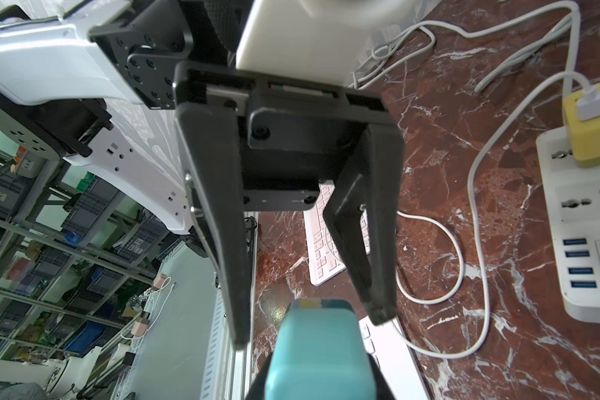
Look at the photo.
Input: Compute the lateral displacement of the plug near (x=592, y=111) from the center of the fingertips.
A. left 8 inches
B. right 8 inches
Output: B.
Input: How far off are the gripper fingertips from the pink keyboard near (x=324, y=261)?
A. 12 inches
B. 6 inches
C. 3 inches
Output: A.
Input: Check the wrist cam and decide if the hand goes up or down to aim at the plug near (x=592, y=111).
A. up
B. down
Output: A.
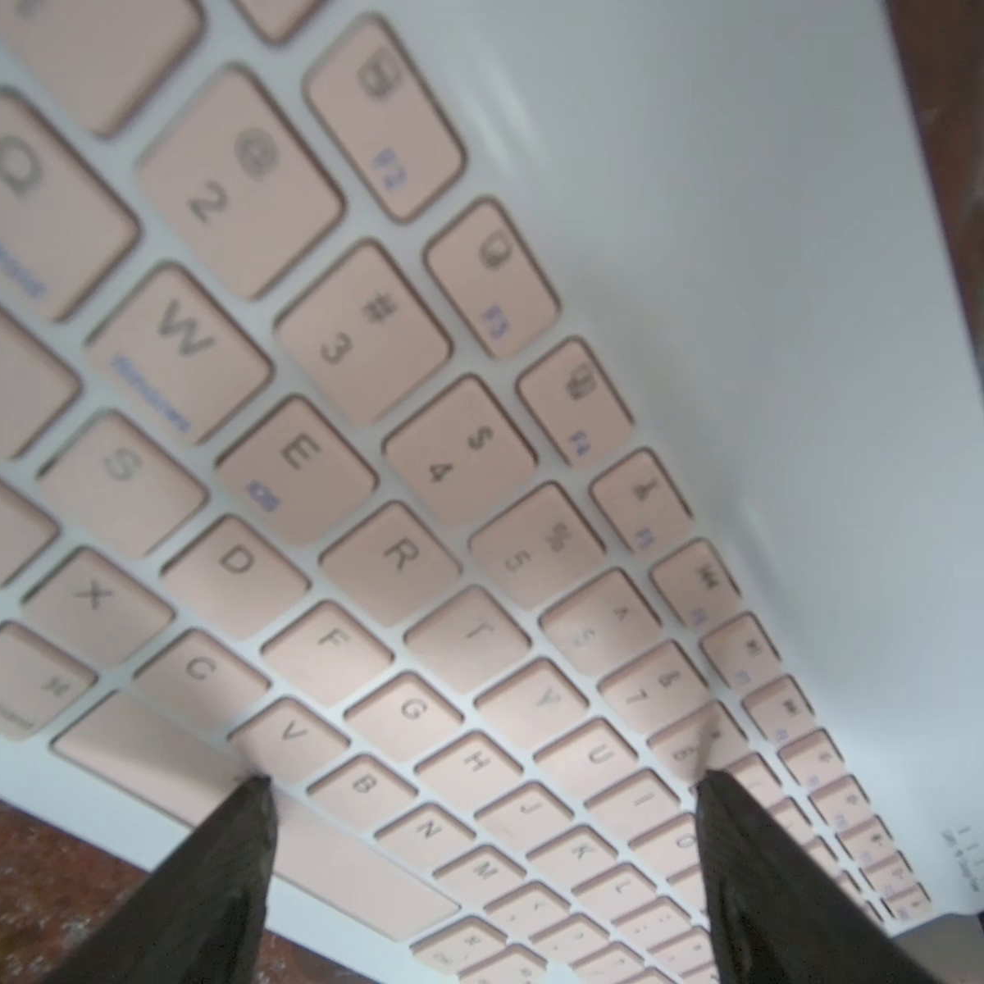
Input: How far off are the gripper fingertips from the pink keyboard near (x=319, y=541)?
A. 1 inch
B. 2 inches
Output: B.
